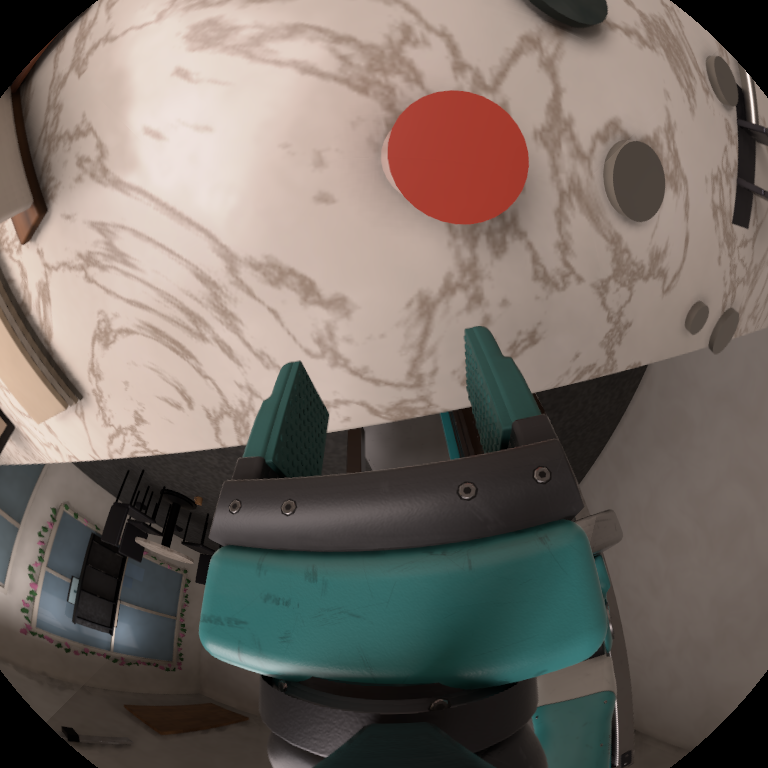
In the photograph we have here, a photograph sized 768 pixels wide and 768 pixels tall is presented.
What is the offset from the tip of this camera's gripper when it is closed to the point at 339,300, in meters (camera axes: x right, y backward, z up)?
(-0.045, -0.137, 0.077)

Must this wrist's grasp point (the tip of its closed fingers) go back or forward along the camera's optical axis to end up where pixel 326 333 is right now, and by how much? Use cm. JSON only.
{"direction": "forward", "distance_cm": 16.3}

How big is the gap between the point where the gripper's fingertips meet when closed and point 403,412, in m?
0.258

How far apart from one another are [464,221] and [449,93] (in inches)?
2.99

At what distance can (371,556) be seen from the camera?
5.4 centimetres

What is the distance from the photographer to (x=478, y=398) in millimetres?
107

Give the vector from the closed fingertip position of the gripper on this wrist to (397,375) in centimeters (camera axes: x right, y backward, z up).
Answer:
(1.4, -20.8, 0.6)

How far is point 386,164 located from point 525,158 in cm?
9.1

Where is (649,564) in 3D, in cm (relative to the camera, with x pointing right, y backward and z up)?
(239.1, -142.7, -162.5)

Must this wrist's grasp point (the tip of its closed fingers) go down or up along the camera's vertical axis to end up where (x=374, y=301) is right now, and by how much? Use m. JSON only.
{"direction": "up", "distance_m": 0.076}

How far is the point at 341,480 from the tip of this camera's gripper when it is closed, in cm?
7.0

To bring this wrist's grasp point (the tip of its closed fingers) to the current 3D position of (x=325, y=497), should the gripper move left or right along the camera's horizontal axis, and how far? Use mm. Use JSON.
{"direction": "left", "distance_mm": 16}

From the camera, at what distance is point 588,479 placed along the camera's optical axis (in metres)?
2.723

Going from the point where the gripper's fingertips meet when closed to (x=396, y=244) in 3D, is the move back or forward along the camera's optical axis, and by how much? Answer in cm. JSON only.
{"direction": "forward", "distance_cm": 10.2}

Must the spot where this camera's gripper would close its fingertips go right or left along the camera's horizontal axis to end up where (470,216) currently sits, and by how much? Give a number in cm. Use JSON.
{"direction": "right", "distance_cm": 4.7}

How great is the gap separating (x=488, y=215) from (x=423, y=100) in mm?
75

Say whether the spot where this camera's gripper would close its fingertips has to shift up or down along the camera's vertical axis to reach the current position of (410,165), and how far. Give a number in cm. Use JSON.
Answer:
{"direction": "up", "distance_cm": 11.0}

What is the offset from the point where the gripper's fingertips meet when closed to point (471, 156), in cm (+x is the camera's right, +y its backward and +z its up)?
(4.4, 1.7, 11.7)

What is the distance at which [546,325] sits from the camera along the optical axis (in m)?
0.296

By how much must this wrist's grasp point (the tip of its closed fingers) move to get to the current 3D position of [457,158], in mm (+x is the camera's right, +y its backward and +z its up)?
(36, 15, 115)
